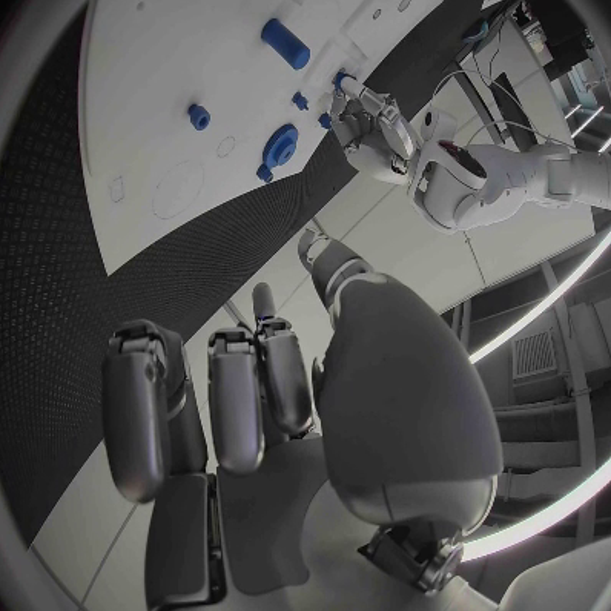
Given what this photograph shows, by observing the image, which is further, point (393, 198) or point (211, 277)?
point (393, 198)

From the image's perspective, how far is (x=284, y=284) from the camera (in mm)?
1574

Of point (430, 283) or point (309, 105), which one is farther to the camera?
point (430, 283)

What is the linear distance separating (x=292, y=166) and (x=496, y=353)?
333.6cm

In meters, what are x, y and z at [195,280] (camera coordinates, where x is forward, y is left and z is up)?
(0.420, 0.240, 0.046)

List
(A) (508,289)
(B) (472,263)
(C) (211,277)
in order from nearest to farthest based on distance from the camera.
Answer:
(C) (211,277), (B) (472,263), (A) (508,289)

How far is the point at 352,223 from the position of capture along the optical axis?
5.330ft

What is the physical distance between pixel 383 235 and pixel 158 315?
5.071 ft

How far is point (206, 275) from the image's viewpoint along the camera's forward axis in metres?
0.458

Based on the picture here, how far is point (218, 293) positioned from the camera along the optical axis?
68.2 centimetres

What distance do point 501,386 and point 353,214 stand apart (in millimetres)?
2663

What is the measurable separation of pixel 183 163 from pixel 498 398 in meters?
3.311

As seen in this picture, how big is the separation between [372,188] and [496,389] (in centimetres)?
264.5

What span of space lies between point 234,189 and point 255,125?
9.4cm

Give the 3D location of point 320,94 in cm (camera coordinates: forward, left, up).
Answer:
(23.6, -1.6, 23.8)

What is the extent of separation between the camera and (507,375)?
1.901 m

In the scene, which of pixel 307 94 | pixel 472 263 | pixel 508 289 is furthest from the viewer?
pixel 508 289

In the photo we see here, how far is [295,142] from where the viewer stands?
26.9 centimetres

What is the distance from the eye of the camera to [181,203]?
0.672 ft

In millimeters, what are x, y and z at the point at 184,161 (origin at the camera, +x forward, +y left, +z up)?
(164, 117, 110)

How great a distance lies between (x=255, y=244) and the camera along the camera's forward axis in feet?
2.102

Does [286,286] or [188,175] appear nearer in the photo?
[188,175]

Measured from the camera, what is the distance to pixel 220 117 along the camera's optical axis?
0.514 ft
